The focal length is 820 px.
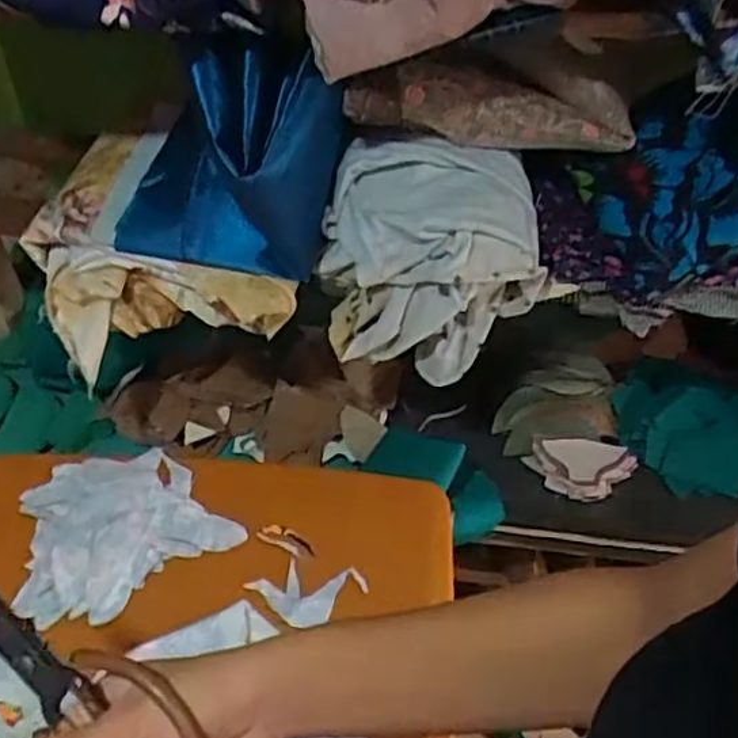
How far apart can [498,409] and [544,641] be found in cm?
53.7

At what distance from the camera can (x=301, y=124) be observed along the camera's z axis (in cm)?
64.8

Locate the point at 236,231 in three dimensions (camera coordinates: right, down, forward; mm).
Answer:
(-118, -123, 731)

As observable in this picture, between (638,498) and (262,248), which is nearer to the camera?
(262,248)

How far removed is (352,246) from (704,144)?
314mm

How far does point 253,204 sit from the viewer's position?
637 mm

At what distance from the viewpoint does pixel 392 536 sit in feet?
2.42

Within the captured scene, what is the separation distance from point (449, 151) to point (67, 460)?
466mm

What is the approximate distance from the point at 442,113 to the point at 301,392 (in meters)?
0.40

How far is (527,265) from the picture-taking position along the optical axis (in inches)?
27.09

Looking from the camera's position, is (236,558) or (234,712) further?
(236,558)

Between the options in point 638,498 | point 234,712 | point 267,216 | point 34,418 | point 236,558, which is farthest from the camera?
point 34,418

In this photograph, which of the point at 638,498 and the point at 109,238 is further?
the point at 638,498

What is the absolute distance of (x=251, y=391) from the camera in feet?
3.25

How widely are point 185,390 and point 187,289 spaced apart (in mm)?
255

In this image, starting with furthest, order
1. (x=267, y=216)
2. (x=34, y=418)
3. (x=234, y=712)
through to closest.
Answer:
(x=34, y=418) > (x=267, y=216) > (x=234, y=712)

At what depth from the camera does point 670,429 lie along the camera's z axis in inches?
35.54

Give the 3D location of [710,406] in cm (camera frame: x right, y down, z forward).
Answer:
(38.4, 4.2, 91.8)

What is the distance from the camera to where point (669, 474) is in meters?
0.87

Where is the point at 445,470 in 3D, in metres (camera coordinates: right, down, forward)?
(0.075, 0.099, 0.802)

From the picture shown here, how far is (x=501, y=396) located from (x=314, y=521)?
31.9cm

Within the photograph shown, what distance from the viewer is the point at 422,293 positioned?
70.9 cm

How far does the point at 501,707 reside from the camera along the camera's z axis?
401 mm
